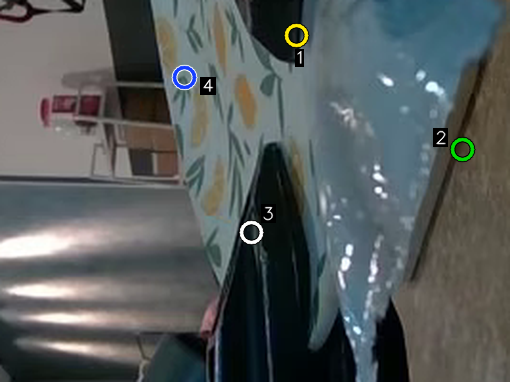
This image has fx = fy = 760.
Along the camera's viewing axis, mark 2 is 0.272 m out.
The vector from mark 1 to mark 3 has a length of 0.040 m.
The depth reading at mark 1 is 0.081 m.
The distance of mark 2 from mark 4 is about 0.127 m.
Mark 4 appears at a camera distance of 0.185 m.
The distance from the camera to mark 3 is 0.114 m.
